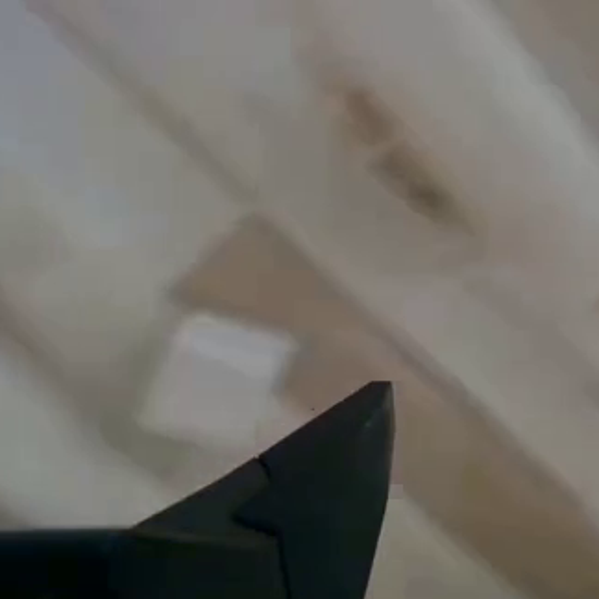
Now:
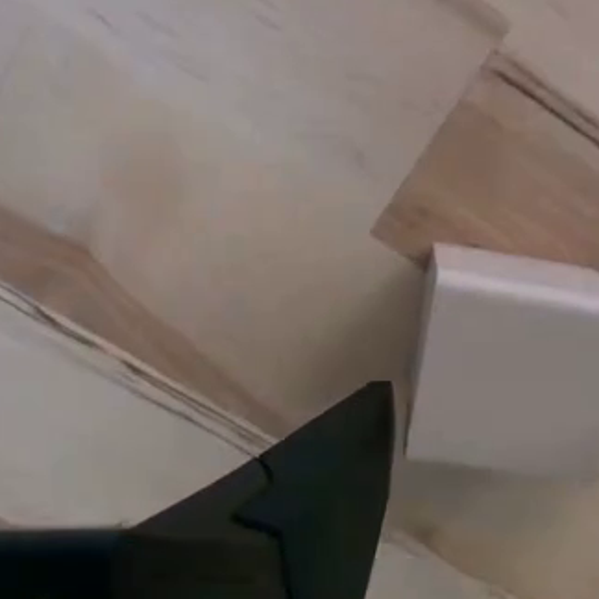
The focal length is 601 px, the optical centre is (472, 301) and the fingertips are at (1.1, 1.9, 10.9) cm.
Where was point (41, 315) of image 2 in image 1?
out of view
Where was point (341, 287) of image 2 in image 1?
[134, 326]
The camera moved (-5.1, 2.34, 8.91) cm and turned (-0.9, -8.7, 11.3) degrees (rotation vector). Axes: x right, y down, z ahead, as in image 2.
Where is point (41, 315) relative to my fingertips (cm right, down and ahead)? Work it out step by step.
Match in image 1: out of view, so can't triangulate
Depth ≈ 10.6 cm
Right of the camera = (x − centre x) × depth / focal length = (41 − 472) × 10.6 / 601 = -7.6 cm
Down from the camera = (y − centre y) × depth / focal length = (315 − 301) × 10.6 / 601 = 0.2 cm
From the fingertips = (right, down, depth) − fingertips = (-7.6, 0.2, 10.6) − (1.1, 1.9, 10.9) = (-8.7, -1.7, -0.3) cm
Is that point where the fingertips would close? no
